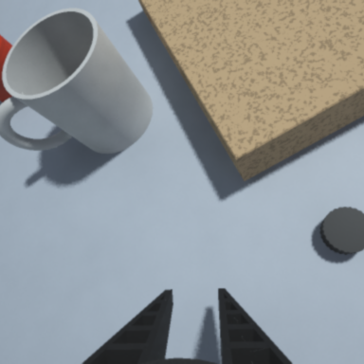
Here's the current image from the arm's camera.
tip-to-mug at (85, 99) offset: left by 7.6cm, then up by 11.2cm, then forward by 4.9cm
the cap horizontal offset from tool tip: right by 8.8cm
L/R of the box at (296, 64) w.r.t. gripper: right
